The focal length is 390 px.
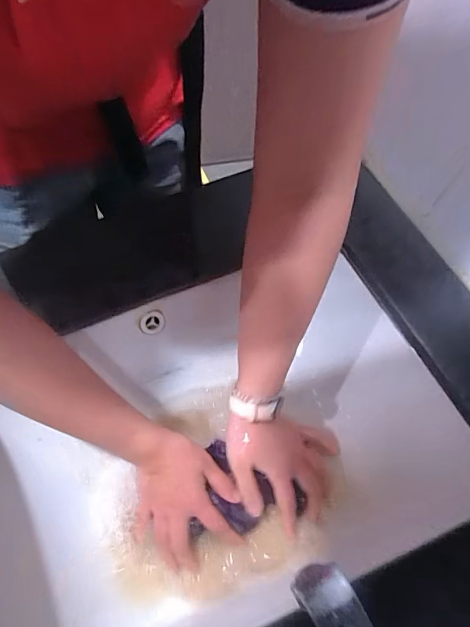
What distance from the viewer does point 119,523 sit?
38.4 centimetres

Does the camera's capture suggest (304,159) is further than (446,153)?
No

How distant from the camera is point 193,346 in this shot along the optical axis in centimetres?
47.0

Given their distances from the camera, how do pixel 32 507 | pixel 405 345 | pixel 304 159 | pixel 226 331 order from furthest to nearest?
pixel 226 331 > pixel 405 345 > pixel 32 507 > pixel 304 159

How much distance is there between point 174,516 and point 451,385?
0.980ft

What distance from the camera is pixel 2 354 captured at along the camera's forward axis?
0.284 m

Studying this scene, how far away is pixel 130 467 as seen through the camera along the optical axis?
1.367 ft

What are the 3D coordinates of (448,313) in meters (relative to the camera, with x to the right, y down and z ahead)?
(0.208, 0.007, 0.428)

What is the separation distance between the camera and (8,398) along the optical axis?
303 millimetres

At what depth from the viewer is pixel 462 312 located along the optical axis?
1.417ft

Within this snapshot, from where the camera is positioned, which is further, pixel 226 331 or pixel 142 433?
pixel 226 331

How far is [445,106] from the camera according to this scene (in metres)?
0.435

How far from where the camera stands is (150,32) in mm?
271

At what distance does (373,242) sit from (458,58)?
0.159m

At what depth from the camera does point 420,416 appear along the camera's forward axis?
411 millimetres

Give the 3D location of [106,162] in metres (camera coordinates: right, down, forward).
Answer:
(-0.167, -0.184, 0.514)

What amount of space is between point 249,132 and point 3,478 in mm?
603

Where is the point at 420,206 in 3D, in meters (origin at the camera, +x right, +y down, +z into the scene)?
(0.190, -0.105, 0.472)

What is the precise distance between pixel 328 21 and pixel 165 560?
462mm

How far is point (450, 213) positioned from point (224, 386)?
0.293m

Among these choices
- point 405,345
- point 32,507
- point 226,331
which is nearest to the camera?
point 32,507

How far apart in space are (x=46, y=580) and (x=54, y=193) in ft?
1.488

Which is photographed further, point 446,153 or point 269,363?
point 446,153
